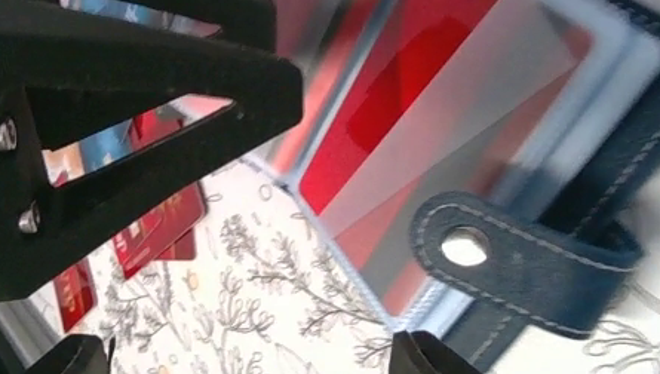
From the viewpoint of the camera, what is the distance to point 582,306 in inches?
5.44

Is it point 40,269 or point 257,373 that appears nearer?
point 40,269

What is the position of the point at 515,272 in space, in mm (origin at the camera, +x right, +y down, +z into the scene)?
(38, 17, 140)

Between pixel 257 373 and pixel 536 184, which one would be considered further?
pixel 257 373

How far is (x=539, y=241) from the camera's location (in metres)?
0.136

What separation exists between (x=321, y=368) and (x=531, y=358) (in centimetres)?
7.7

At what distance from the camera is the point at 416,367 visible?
0.286ft

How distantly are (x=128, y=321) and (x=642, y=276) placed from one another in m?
0.245

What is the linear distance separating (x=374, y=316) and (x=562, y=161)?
0.081m

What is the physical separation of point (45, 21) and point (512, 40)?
10.0cm

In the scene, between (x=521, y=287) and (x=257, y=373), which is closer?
(x=521, y=287)

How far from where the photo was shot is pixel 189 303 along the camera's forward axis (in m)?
0.275

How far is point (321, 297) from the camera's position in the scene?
21.6cm

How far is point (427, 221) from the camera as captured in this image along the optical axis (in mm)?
147

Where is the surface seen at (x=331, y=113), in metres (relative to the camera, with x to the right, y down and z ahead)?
(0.000, -0.021, 0.186)

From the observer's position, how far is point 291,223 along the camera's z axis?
22.5 centimetres

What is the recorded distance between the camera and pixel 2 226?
0.121 meters
